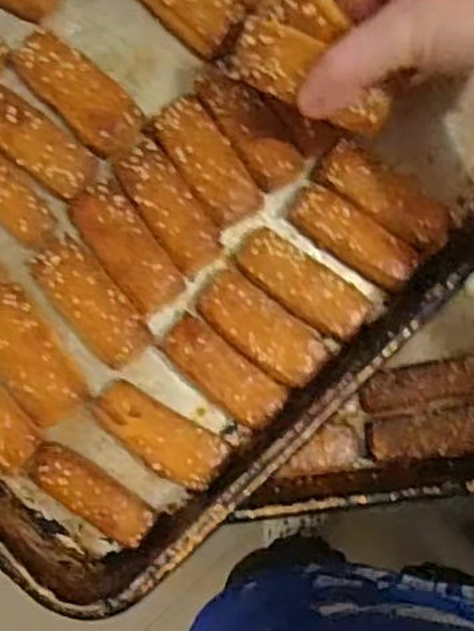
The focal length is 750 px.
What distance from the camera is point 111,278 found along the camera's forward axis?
1.246ft

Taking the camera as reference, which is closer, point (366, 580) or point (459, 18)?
point (459, 18)

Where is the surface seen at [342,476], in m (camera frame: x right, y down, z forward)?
(0.059, 0.090, 0.411)

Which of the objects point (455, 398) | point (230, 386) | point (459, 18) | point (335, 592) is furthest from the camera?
point (335, 592)

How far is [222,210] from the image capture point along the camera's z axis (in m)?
0.383

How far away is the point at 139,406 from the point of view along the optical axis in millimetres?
368

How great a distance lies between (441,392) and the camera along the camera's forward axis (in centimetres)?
41.2

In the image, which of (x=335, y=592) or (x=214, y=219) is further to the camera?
(x=335, y=592)

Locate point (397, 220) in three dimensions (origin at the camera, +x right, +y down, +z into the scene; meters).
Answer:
(0.080, -0.046, 0.385)

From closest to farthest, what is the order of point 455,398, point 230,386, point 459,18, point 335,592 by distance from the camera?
1. point 459,18
2. point 230,386
3. point 455,398
4. point 335,592

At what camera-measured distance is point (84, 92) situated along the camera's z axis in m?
0.393

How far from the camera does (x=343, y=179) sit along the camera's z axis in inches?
15.40

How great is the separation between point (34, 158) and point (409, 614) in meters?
0.368

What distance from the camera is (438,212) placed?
1.265 feet

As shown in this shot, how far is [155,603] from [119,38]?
1.087 meters

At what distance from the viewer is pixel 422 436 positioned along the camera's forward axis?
0.410 m

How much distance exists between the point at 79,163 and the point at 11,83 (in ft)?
0.197

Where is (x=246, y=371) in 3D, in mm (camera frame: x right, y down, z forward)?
(5, 28, 370)

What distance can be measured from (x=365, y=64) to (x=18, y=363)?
209mm

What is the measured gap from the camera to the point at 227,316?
37.4cm

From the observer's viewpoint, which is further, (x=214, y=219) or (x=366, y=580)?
(x=366, y=580)

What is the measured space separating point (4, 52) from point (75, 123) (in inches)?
2.03

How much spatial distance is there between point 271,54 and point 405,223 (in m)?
0.103
